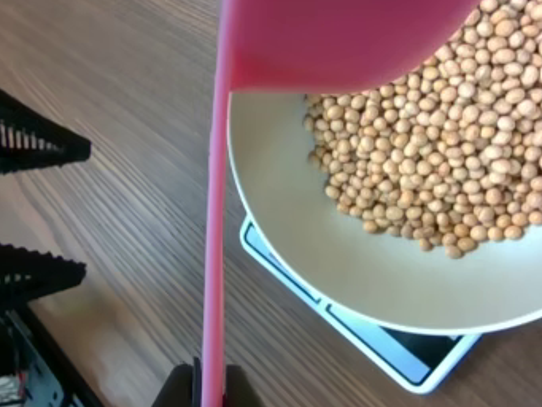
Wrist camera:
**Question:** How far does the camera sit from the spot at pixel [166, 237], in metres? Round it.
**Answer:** 0.42

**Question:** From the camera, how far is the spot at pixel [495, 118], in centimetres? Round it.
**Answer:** 22

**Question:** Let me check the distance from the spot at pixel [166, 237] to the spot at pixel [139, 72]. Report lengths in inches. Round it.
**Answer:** 5

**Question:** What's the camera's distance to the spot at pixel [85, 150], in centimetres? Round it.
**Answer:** 31

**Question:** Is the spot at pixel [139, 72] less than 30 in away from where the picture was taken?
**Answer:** Yes

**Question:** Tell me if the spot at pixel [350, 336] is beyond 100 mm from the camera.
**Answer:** Yes

